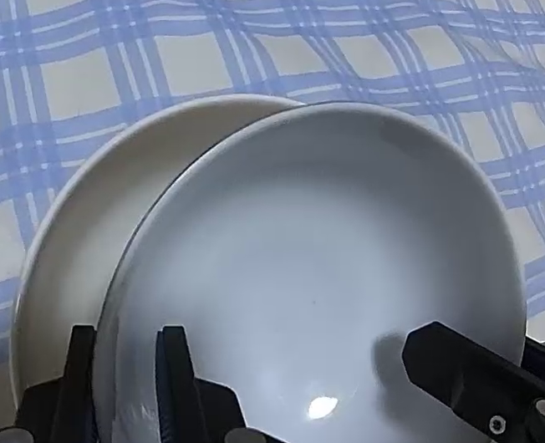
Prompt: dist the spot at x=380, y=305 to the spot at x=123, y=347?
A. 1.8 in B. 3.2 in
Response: B

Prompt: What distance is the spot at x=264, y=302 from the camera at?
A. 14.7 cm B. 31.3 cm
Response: A

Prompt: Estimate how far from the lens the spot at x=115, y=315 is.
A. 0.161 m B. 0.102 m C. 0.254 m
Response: B

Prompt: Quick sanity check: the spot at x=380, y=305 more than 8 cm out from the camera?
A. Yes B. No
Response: A

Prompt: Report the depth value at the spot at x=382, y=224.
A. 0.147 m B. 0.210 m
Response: A

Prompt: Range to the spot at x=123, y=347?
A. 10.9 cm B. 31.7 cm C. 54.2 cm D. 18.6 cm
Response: A

